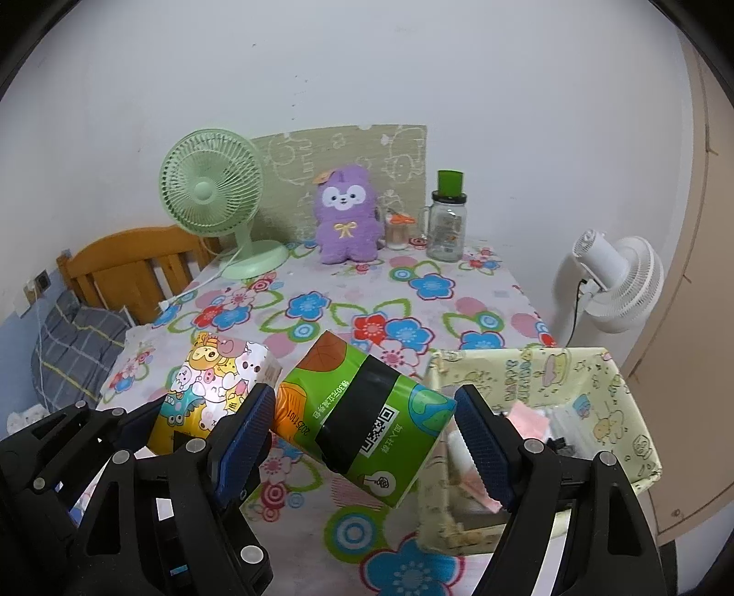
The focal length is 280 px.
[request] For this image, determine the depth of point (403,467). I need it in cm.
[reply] ~9.6cm
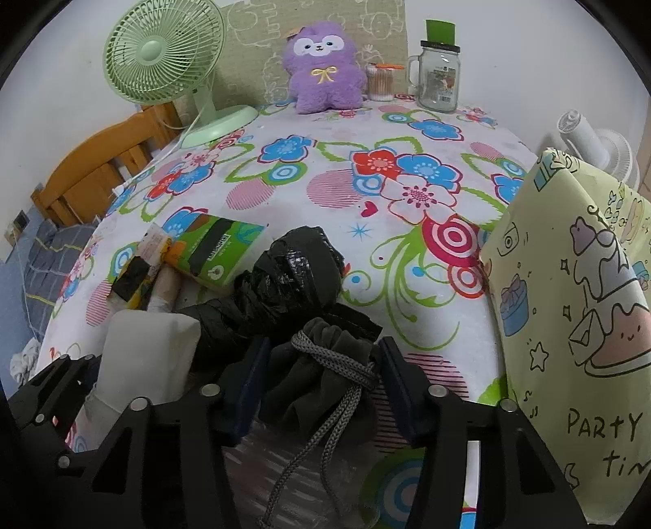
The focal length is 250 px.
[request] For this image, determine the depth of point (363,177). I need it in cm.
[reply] ~23.0cm
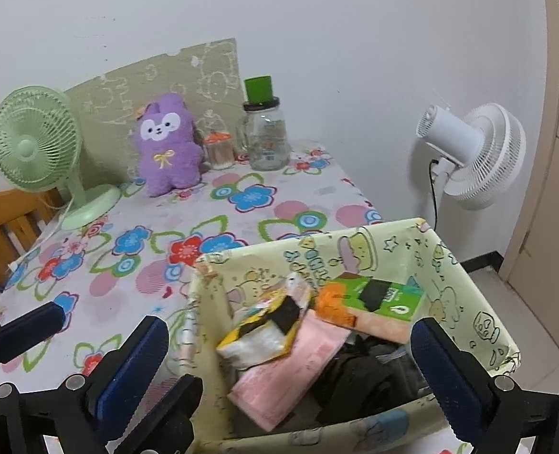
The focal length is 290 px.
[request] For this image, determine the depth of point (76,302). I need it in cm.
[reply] ~34.5cm
